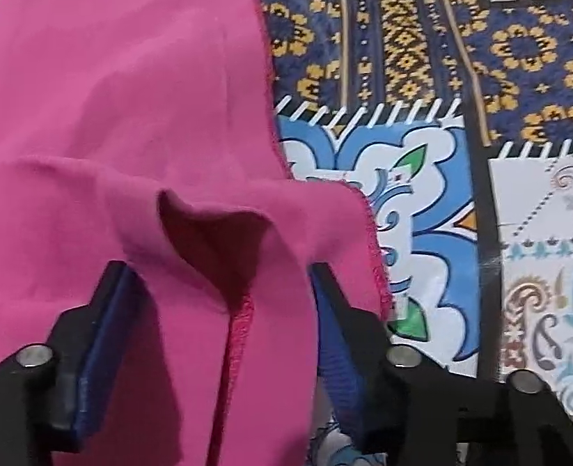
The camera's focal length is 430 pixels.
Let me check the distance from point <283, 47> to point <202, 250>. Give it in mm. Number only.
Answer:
153
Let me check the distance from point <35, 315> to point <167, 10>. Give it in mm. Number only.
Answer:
185
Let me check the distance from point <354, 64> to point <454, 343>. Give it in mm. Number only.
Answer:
154
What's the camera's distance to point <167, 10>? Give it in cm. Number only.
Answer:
21.3
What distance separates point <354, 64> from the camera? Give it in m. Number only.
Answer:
0.223
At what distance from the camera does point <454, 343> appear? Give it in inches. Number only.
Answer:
5.7
